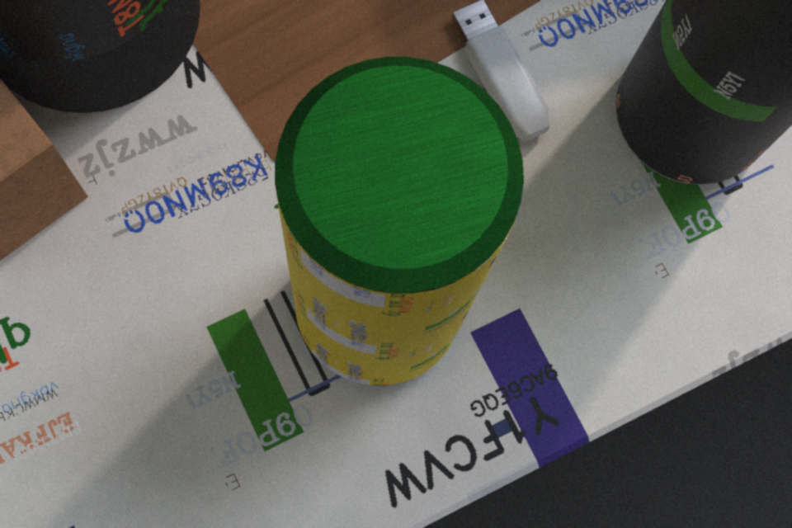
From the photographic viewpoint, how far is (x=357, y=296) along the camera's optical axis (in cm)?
24.6

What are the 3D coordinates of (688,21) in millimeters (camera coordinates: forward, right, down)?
(308, 79, -65)

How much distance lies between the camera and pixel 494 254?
0.797 ft

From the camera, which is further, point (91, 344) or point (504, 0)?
point (504, 0)

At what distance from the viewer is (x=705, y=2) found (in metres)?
0.29

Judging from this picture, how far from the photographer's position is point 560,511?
113.2 cm

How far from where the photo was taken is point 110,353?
36.0 cm

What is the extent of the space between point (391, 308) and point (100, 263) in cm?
15.1

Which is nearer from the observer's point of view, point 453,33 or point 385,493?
point 385,493

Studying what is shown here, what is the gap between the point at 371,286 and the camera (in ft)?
0.77

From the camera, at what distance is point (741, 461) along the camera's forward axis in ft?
3.79

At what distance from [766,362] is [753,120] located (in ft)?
2.99

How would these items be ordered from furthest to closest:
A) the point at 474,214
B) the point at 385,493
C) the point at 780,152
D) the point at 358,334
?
1. the point at 780,152
2. the point at 385,493
3. the point at 358,334
4. the point at 474,214

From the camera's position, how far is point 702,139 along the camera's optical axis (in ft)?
1.13

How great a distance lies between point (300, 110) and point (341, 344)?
82mm

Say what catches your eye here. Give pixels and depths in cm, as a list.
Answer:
- can [393, 212]: 23.6 cm

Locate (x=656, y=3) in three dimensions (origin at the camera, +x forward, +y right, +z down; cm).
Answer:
(40.1, 9.1, -9.1)
